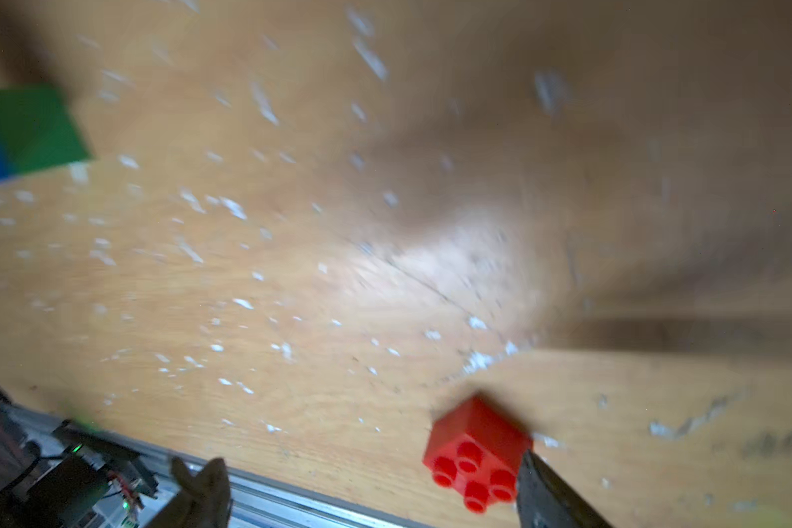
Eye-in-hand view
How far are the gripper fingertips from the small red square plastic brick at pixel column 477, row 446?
around 0.051 m
